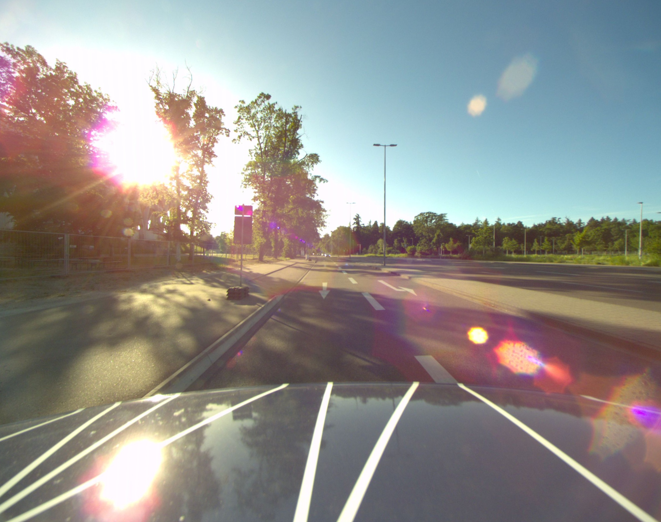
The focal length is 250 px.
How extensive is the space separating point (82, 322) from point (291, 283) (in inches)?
360

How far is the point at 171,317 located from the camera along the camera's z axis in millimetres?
6042

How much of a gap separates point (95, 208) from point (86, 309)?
27.5 meters

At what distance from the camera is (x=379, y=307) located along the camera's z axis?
757cm

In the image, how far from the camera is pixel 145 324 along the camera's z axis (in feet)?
18.1

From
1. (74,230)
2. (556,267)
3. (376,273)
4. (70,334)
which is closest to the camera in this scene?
(70,334)

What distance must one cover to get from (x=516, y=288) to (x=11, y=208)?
114ft

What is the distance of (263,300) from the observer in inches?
329

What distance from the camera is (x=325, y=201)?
4575cm

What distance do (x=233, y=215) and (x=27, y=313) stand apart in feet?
17.7

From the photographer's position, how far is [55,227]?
25.2m

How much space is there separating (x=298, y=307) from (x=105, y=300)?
5.99m

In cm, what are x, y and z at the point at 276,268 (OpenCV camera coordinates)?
(-495, 66, 2354)

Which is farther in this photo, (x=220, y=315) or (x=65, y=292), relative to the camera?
(x=65, y=292)

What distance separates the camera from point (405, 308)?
288 inches

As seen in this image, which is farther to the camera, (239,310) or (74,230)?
(74,230)

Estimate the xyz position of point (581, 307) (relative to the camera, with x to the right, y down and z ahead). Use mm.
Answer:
(6299, 1161, 6391)

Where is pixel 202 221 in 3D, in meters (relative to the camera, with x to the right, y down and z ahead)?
(-15.83, -4.89, 31.26)

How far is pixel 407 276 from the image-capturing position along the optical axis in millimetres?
14801

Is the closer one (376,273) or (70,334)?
(70,334)

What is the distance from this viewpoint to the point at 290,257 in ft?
164

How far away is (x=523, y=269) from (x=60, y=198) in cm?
4173

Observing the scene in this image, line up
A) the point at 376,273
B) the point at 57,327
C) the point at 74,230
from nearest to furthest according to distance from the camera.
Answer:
the point at 57,327 < the point at 376,273 < the point at 74,230
